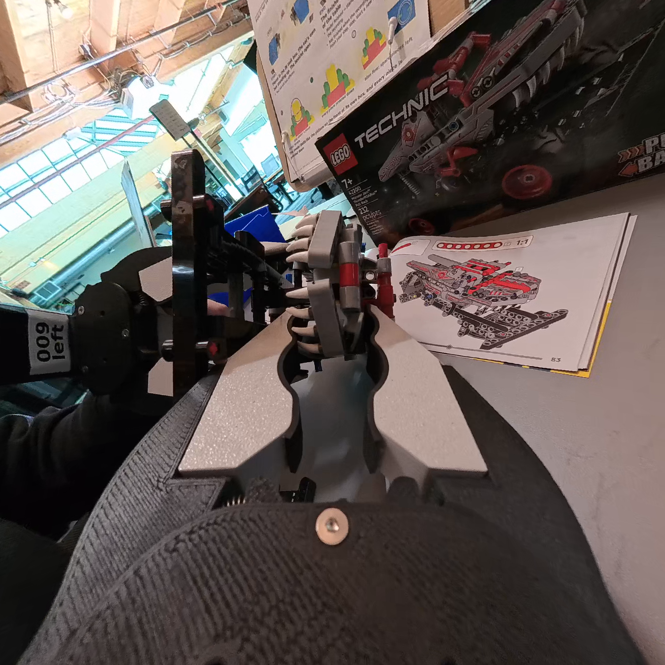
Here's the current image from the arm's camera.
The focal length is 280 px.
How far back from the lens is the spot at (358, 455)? 17.6 centimeters
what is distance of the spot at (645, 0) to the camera 14.0 centimeters
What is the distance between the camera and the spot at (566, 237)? 19.5 centimeters
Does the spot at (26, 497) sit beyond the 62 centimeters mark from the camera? No
